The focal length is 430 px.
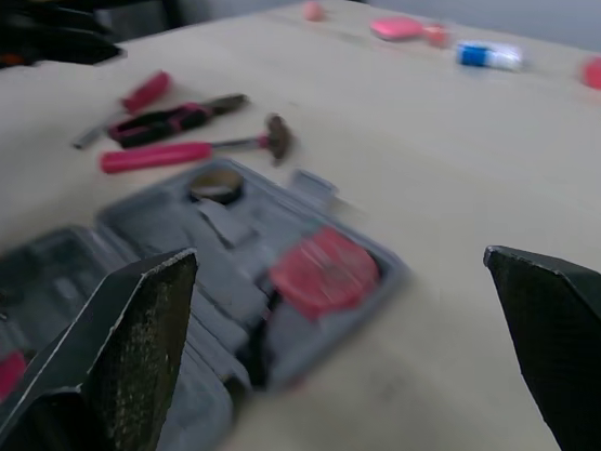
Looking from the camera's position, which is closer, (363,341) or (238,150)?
(363,341)

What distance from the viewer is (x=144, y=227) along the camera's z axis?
31.7cm

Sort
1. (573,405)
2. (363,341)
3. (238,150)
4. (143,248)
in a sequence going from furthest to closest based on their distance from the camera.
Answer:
(238,150) > (143,248) > (363,341) > (573,405)

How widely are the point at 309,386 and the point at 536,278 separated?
156mm

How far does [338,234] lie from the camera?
27.9 cm

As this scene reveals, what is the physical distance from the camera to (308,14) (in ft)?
2.61

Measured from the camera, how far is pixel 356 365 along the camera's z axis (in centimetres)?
22.3

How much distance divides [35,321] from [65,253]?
0.06m

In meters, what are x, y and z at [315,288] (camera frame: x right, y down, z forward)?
(0.009, 0.036, 0.242)

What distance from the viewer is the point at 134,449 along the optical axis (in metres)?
0.06

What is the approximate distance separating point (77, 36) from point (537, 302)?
0.41 metres

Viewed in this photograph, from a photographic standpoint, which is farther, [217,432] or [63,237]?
[63,237]

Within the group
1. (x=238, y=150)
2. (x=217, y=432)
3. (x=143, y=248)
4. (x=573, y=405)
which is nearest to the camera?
(x=573, y=405)

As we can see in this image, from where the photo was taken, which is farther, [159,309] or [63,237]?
[63,237]

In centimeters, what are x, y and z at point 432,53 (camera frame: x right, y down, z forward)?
(19.9, -25.9, 64.2)

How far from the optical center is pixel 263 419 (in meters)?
0.20

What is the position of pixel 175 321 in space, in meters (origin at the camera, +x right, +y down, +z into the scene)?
(-0.025, 0.019, 0.085)

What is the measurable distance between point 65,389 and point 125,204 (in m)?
0.29

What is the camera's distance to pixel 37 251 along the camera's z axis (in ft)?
0.93

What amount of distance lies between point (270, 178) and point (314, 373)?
20.1 centimetres

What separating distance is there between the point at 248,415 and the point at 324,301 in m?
0.07

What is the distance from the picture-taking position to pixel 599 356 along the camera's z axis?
6.3 cm

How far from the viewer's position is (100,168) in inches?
16.51
